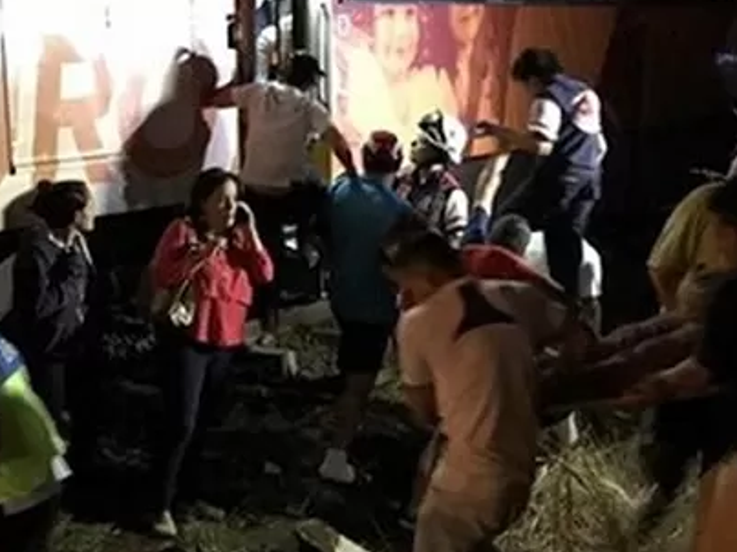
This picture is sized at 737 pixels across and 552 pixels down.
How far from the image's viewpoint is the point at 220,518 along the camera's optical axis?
20.5 feet

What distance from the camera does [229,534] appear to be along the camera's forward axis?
6.10m

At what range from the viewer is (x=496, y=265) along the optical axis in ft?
17.5

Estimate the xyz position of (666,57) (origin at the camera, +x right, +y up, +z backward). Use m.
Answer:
(2.30, 1.68, -12.62)

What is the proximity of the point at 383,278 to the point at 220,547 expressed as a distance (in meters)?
1.26

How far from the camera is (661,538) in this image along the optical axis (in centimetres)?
555

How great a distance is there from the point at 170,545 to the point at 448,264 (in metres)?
1.94

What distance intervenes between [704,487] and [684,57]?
8.78 meters

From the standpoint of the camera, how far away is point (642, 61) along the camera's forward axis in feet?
40.2

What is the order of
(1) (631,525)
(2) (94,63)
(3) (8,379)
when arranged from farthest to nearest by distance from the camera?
(2) (94,63)
(1) (631,525)
(3) (8,379)

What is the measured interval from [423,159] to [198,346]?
66.4 inches

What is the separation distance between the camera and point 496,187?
10.2 m

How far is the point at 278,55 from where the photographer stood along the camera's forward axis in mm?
8696

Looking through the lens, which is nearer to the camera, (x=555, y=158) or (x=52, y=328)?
(x=52, y=328)

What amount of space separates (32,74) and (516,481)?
2794 mm

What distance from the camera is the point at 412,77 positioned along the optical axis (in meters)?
9.09

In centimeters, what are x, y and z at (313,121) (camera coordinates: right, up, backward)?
(-25, 71, -755)

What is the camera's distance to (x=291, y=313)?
881 cm

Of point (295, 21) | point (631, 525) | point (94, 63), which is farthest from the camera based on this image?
point (295, 21)

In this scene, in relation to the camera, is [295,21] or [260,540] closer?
[260,540]

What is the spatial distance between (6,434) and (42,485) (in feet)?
0.62

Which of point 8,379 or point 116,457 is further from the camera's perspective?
point 116,457

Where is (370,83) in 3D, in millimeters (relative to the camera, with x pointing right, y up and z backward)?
(10, 1016, -8690)
